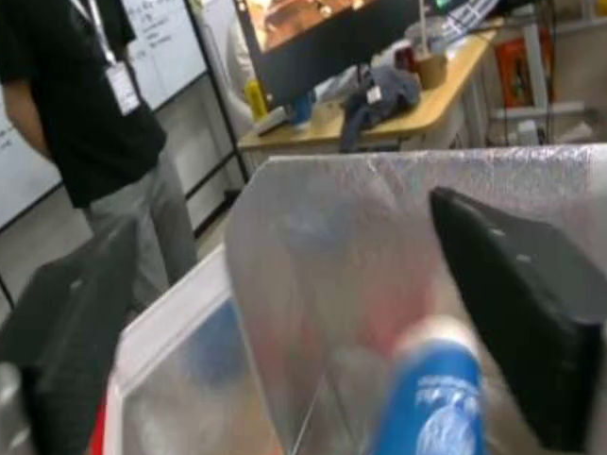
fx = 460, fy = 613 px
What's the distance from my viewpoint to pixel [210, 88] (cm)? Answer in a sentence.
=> Pixel [210, 88] appears at a camera distance of 281.1 centimeters.
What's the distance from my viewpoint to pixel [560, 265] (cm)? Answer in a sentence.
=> Pixel [560, 265] appears at a camera distance of 10.7 centimeters.
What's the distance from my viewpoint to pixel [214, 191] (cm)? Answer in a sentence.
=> Pixel [214, 191] appears at a camera distance of 290.0 centimeters.
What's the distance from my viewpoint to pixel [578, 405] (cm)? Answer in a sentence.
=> Pixel [578, 405] appears at a camera distance of 9.9 centimeters.
